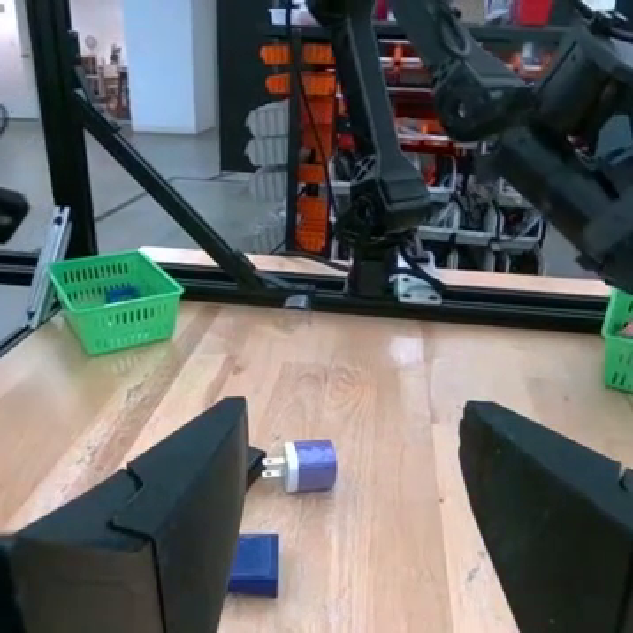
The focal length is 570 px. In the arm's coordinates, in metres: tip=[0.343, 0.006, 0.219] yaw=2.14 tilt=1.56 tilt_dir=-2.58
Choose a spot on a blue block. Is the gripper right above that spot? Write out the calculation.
Blue block: pixel (255, 564)
Going straight down, the gripper lands: below the image
Offset right in the image ≈ -0.028 m
Offset up in the image ≈ 0.159 m
Image right, in the arm's axes = (cos(yaw), sin(yaw)) = (cos(2.14), sin(2.14)) = (-0.539, 0.842)
Image up, in the arm's axes = (-sin(yaw), cos(yaw)) = (-0.842, -0.539)
Move = offset right * image right + offset up * image up = -0.028 * (-0.539, 0.842) + 0.159 * (-0.842, -0.539) = (-0.119, -0.109) m
Target = tip + move = (0.343, 0.006) + (-0.119, -0.109) = (0.224, -0.103) m
Distance to move = sqrt((-0.119)^2 + (-0.109)^2) = 0.161 m
Lined up (within 0.02 m)? 0.161 >= 0.02, so no
